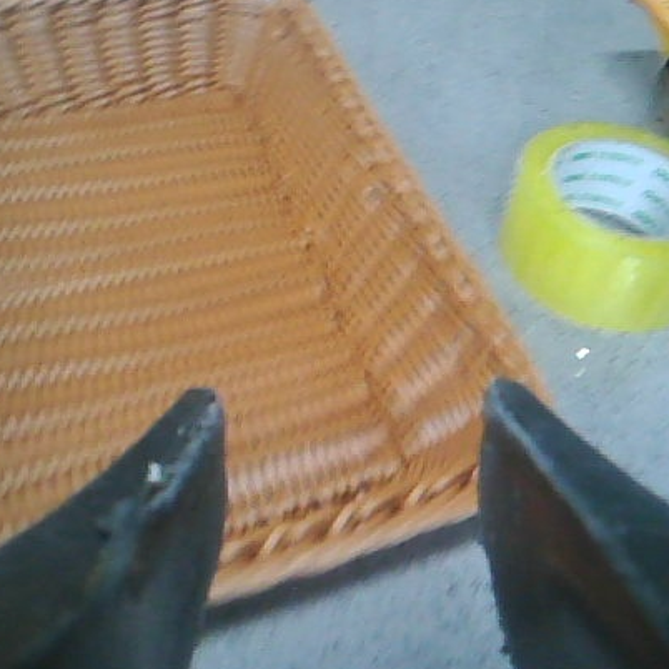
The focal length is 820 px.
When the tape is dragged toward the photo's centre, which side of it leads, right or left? left
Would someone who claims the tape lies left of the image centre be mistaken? yes
